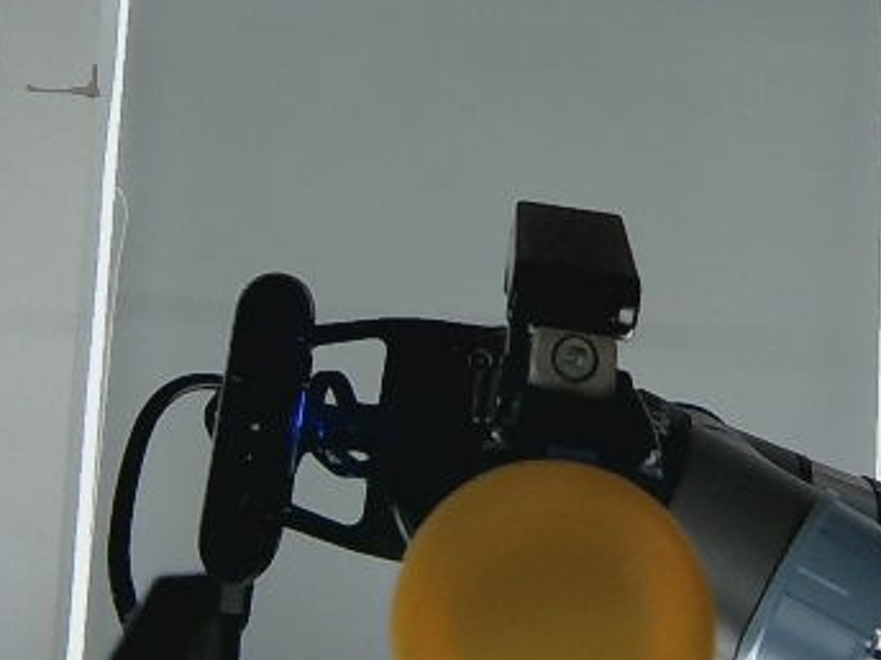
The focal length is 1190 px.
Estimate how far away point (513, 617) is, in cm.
21.6
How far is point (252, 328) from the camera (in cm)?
35.8
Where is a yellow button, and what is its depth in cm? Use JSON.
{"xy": [551, 615], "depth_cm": 21.5}
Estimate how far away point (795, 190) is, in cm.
245.0
